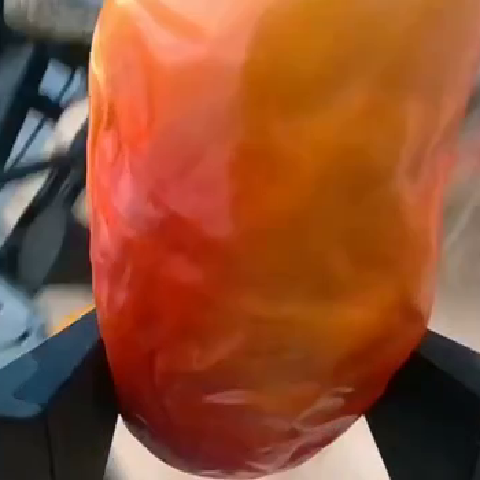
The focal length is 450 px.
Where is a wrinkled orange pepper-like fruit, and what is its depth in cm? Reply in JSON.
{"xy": [281, 91], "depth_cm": 6.0}
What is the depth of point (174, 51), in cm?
6.1
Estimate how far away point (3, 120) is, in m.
0.823
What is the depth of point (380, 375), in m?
0.076
